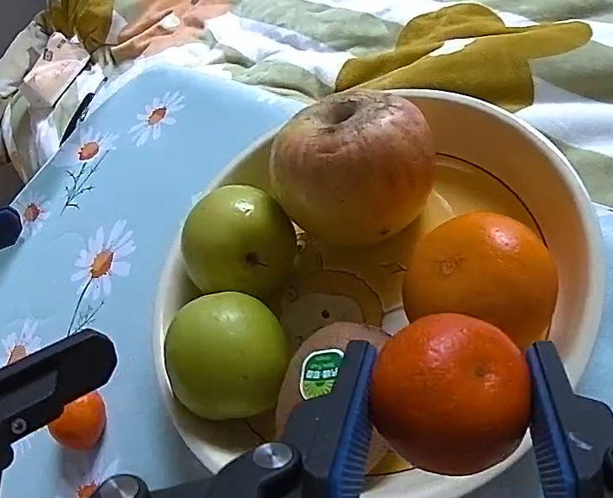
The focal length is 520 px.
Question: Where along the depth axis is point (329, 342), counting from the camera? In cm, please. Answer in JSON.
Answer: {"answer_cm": 19.0}

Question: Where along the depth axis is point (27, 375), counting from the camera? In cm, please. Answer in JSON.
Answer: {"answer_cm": 12.9}

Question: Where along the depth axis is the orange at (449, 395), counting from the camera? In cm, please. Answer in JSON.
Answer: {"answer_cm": 9.3}

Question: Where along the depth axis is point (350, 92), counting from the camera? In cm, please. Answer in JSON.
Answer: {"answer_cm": 22.6}

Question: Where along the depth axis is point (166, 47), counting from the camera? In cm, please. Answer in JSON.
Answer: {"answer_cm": 83.6}

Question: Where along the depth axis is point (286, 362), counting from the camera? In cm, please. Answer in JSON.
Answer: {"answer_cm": 20.6}

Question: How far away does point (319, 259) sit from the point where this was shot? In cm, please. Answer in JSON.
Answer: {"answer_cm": 25.4}

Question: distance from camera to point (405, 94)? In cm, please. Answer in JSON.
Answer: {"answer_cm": 24.6}

